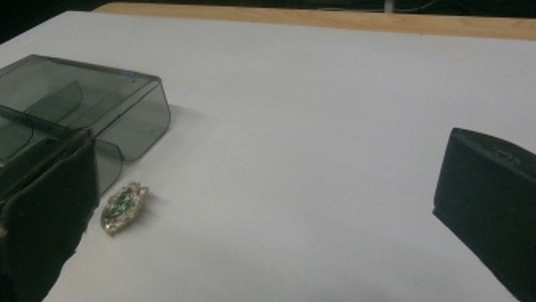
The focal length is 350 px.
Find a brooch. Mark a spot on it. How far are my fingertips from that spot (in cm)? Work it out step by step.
Where the fingertips would meet: pixel (258, 141), depth ≈ 11.2 cm
Brooch: pixel (123, 206), depth ≈ 22.9 cm
Forward = object depth - fingertip depth = 22.9 - 11.2 = 11.7 cm
Right of the fingertips ≈ -8.0 cm
Down from the fingertips ≈ 5.0 cm
Total distance = √(forward² + right² + down²) = √(11.7² + (-8.0)² + 5.0²) = 15.0 cm
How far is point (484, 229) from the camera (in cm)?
7.5
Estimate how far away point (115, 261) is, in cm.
21.0
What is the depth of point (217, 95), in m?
0.336
